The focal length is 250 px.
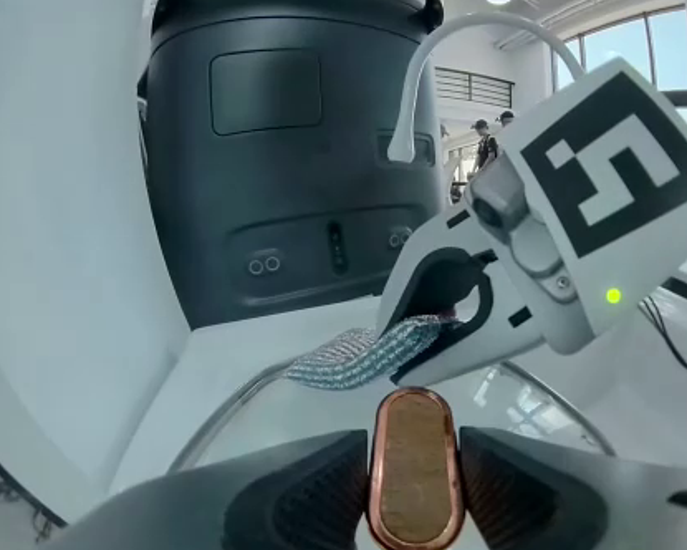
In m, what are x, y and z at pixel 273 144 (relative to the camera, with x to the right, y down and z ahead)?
(-0.109, -0.192, 0.362)

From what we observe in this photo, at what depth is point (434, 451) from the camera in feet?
0.27

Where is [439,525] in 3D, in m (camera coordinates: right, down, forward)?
(0.028, 0.088, 0.057)

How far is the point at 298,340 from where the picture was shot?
270mm

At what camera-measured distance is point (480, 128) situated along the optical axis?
126.98 inches

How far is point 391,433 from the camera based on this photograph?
93 millimetres

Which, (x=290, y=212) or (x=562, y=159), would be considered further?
(x=290, y=212)

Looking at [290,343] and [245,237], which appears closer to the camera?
[290,343]

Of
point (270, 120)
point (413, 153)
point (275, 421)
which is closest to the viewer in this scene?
point (275, 421)

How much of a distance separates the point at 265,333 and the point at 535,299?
274 millimetres

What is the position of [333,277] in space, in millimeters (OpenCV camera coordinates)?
(-18, 4, 446)

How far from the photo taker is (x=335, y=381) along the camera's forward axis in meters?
0.16

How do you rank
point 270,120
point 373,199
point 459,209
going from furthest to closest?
point 373,199, point 270,120, point 459,209

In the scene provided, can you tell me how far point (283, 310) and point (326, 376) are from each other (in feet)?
0.94

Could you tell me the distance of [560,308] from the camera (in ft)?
0.27

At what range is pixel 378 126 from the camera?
0.39 m

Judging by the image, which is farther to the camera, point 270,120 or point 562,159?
point 270,120

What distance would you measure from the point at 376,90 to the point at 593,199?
1.397ft

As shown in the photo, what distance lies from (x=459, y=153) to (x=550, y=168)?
4329 mm

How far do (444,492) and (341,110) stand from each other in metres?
0.46

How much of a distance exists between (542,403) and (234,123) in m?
0.51

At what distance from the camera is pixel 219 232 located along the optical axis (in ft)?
1.26

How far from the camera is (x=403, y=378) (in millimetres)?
148
